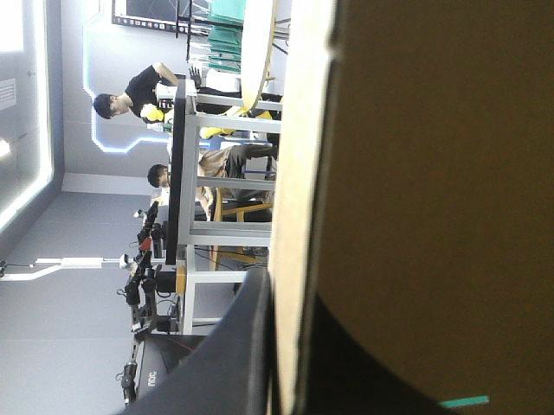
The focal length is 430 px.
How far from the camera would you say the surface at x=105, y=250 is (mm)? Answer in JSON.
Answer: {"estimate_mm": 4444}
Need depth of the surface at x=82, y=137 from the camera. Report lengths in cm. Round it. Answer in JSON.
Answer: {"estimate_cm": 544}
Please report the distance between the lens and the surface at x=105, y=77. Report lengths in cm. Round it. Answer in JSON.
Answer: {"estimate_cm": 523}
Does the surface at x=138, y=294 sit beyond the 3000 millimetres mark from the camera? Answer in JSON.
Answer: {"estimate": false}
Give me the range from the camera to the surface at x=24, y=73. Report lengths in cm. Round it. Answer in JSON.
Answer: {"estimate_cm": 465}
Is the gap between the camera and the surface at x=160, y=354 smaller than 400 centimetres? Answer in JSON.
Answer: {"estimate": true}
